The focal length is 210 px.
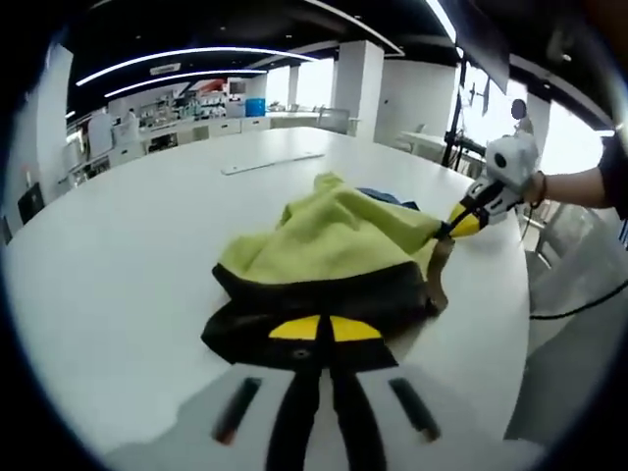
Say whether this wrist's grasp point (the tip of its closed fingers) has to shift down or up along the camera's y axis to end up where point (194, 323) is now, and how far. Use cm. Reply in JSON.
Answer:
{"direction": "down", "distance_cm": 2.6}

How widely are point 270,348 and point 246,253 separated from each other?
9.7 cm

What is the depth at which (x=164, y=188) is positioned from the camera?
0.337 metres

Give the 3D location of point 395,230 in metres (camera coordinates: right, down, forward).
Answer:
(0.079, -0.001, 0.214)

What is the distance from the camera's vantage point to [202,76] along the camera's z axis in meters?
4.247

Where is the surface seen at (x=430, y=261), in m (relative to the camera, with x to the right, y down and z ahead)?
(0.128, 0.036, 0.221)

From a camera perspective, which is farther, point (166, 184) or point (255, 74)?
point (255, 74)

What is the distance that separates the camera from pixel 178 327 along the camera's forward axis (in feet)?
0.418

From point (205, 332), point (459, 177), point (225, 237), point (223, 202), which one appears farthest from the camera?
point (459, 177)

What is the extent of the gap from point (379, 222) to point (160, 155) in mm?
844

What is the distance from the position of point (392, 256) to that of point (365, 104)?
4.607 m

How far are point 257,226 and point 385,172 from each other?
379mm

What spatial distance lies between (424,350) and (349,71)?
490.9 cm

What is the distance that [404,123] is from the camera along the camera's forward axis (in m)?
4.366

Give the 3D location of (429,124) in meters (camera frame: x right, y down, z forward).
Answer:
(2.537, -2.537, 3.973)

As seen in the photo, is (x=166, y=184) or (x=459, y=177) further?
(x=459, y=177)

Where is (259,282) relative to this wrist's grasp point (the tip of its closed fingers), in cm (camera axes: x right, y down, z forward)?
(-4.3, -1.4, 1.7)

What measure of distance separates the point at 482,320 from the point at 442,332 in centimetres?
5.9

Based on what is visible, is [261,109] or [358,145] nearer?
[358,145]

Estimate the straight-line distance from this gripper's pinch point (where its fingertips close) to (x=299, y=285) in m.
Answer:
0.024

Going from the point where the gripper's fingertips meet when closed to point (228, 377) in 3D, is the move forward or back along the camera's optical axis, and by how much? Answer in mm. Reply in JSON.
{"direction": "back", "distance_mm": 70}

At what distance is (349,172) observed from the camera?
469mm

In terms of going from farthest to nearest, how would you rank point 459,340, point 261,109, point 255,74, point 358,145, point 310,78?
point 255,74
point 310,78
point 261,109
point 358,145
point 459,340

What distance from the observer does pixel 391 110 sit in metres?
4.461

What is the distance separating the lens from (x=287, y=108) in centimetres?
459.8

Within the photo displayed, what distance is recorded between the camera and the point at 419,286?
15.1 centimetres

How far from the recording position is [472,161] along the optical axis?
161.9 centimetres
